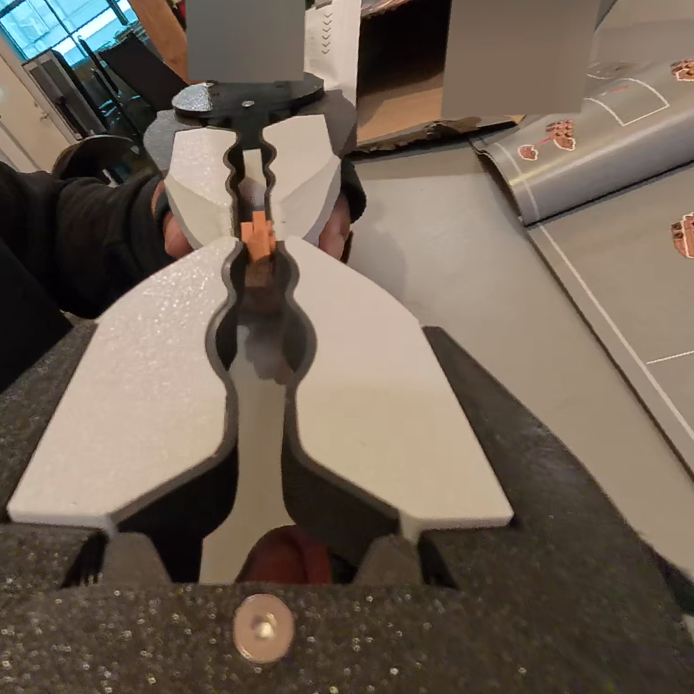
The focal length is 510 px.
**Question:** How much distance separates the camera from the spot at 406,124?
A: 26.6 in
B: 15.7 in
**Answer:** B

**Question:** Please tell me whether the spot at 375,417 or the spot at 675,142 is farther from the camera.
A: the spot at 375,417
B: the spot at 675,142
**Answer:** B

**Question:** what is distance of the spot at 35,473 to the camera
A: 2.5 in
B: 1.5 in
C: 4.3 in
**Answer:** A

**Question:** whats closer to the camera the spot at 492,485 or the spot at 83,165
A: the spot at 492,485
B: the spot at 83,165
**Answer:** A

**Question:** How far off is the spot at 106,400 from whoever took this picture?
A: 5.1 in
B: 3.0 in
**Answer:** B

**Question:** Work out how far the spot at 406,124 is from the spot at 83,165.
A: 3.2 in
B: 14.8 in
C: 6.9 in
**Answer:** B

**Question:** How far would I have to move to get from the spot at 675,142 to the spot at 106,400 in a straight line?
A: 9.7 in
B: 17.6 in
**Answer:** A

